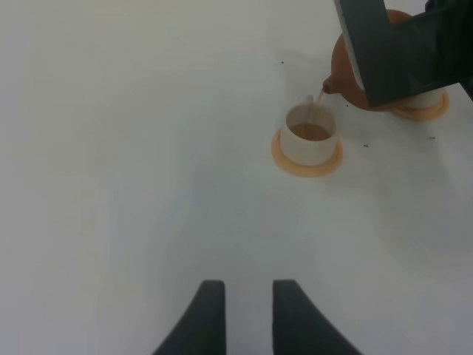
The straight-line distance between the gripper tips and the cup at x=303, y=151 is 26 cm.
Only counting the approach direction, the orange coaster at x=429, y=114 is forward of the fingertip plane by 31 cm.
The horizontal offset in the image from the tool tip to the orange coaster at x=429, y=114 is 18 cm to the right.
